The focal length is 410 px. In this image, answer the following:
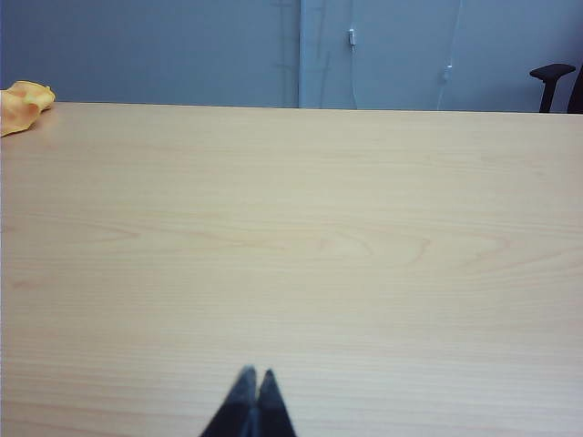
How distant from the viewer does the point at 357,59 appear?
178.6 centimetres

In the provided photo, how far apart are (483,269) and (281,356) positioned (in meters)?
0.187

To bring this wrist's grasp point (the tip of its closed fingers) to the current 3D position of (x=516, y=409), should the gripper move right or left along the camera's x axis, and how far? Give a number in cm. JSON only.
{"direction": "right", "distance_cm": 13.5}

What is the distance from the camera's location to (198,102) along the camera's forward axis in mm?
1858

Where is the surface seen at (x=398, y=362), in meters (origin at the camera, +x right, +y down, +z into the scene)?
(0.064, 0.092, 0.267)

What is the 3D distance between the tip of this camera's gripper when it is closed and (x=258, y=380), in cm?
17.3

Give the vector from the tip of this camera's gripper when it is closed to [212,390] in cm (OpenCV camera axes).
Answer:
(-4.3, 6.5, 15.4)

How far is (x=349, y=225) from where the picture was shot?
400mm

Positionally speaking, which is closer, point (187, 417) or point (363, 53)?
point (187, 417)

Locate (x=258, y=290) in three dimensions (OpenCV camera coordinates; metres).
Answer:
(-0.032, 0.056, 0.321)

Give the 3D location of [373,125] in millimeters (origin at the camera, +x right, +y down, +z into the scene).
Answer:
(114, -145, 632)

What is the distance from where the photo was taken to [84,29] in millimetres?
1696

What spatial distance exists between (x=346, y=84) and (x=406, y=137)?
134.5 cm

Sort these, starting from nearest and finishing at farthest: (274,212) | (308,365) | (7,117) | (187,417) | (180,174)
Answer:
(187,417), (308,365), (274,212), (180,174), (7,117)

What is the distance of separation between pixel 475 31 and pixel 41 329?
1.861m

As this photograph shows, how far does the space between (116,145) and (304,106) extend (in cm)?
143.2

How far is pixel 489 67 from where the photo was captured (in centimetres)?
175.3

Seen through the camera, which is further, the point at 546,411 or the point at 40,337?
the point at 40,337

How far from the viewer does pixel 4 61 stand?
177.6 centimetres

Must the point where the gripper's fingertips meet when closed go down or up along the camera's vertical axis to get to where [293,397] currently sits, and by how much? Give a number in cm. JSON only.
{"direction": "down", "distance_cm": 6.7}

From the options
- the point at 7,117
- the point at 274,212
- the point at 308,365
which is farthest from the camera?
the point at 7,117

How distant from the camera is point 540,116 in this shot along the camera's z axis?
0.672m

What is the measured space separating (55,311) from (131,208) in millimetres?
144

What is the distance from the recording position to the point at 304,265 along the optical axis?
34.8cm

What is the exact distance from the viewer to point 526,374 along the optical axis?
260 millimetres

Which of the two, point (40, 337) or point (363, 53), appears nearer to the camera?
point (40, 337)

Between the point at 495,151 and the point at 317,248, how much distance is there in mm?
326
